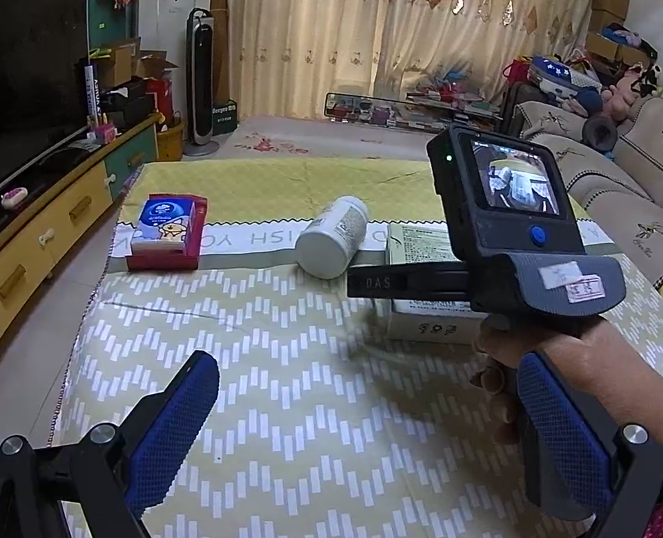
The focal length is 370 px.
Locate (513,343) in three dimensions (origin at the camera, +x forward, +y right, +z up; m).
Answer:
(0.155, 0.085, -0.036)

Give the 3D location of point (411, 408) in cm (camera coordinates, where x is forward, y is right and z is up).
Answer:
(22.7, 5.1, -9.3)

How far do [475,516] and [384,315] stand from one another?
170mm

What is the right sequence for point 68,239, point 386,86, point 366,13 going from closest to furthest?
point 68,239, point 366,13, point 386,86

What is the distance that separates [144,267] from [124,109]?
179.3 centimetres

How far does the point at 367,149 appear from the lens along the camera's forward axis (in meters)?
2.034

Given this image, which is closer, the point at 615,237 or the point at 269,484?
the point at 269,484

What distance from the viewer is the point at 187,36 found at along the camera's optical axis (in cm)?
186.6

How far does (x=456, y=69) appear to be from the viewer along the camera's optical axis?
2.488 meters

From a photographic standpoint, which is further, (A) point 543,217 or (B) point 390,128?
(B) point 390,128

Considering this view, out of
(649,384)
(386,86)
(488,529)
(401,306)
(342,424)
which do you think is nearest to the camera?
(649,384)

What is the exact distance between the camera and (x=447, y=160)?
186mm

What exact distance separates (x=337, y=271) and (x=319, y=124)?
2295 mm

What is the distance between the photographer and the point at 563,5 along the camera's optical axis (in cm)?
189.4

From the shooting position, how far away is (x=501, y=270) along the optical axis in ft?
0.478

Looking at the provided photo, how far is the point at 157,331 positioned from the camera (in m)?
0.259

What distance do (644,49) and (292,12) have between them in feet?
8.591

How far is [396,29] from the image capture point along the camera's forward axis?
2372 mm

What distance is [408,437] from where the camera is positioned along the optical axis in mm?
211

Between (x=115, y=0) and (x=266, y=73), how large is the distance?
135.4cm

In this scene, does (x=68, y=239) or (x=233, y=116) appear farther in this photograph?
(x=233, y=116)

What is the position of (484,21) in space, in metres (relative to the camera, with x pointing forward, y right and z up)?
(2.172, 1.138, 1.904)

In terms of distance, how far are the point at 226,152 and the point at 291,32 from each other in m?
1.261
